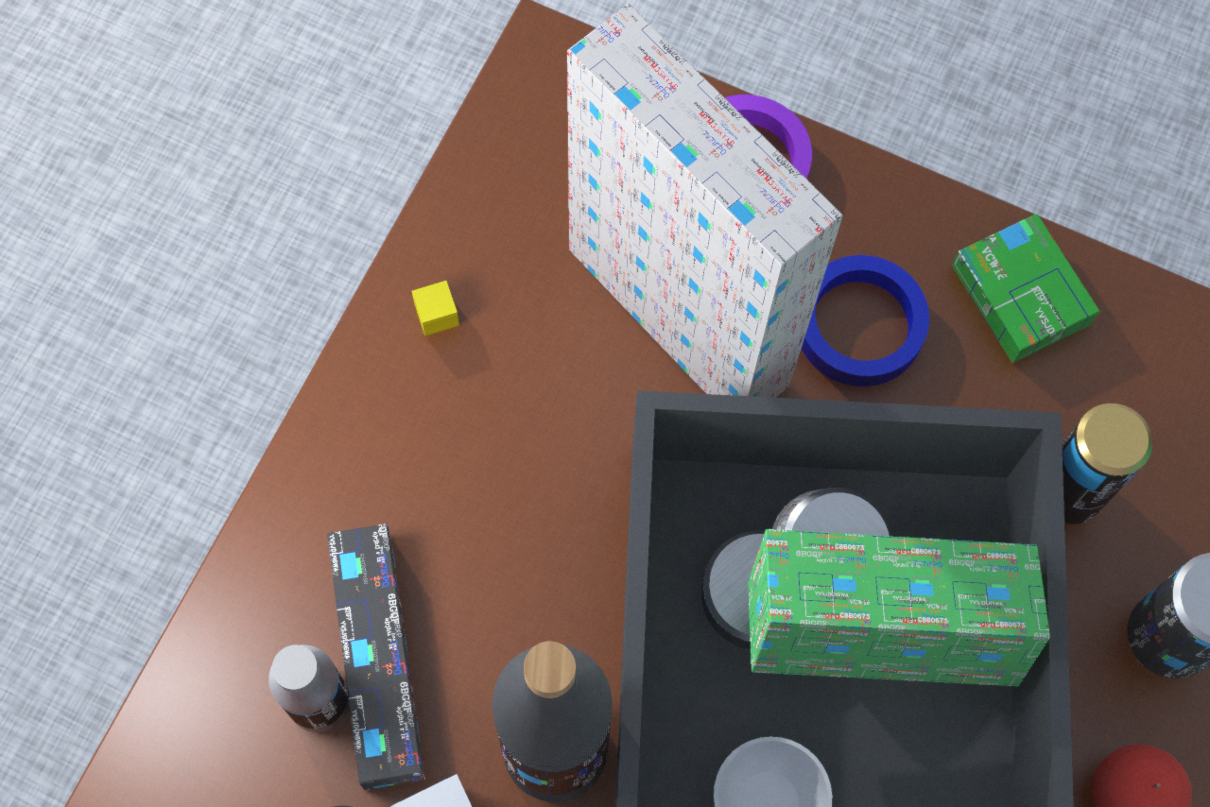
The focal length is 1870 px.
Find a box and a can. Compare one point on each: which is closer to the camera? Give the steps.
Box: at (1025, 288), depth ≈ 145.2 cm
Can: at (1101, 458), depth ≈ 129.7 cm
Comparison: 129.7 < 145.2
Answer: can
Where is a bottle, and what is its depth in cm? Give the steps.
Pixel: (308, 688)
Edge pixels: (281, 706), (336, 669)
Span in the image = √((336 - 281)² + (706 - 669)²) = 66 px
True span ≈ 4.5 cm
Depth = focal length · true span / span in the image = 1870 · 4.5 / 66 = 127.5 cm
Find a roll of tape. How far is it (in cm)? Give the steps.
Pixel: (900, 291)
Edge pixels: (850, 384), (889, 261)
Span in the image = √((889 - 850)² + (384 - 261)²) = 129 px
True span ≈ 10.5 cm
Depth = focal length · true span / span in the image = 1870 · 10.5 / 129 = 152.2 cm
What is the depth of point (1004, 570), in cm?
126.0
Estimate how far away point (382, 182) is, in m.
2.35
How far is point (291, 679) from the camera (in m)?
1.25
